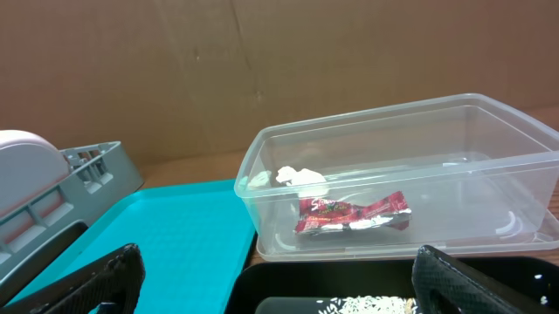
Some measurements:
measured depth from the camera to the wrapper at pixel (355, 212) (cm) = 31.2
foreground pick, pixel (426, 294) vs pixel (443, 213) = pixel (426, 294)
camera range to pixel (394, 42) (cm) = 51.5
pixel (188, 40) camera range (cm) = 56.6
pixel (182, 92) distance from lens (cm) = 62.0
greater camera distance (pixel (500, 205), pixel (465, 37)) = pixel (465, 37)
